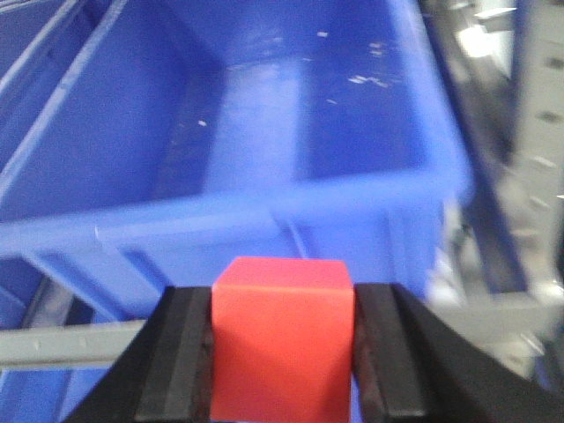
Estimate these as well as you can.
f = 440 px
Next, the distance between the red block @ (282, 353) and point (181, 130). Use cm. Just the number.
Answer:
57.3
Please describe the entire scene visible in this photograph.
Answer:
A red block is held between two black gripper fingers at the bottom of the view. Beyond it is an open, empty-looking blue bin resting near a grey metal rail, with further blue surfaces at the left. Perforated grey metal uprights appear at the right, and the background is somewhat blurred.
quick q: point (181, 130) under 120 centimetres from the cam? (Y/N)
Answer:
Y
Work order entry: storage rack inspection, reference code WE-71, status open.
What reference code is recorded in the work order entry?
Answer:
WE-71
distance camera the red block @ (282, 353)
Use cm. Just the number.
Answer:
10.2
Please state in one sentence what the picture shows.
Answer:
The picture shows a black gripper holding a red block in front of a blue bin on a metal rack.
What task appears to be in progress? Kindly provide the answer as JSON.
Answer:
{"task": "moving a held object at a bin rack", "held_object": "red block", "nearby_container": "blue bin"}
Point (155, 377) further away than point (497, 96)? (Y/N)
Answer:
N
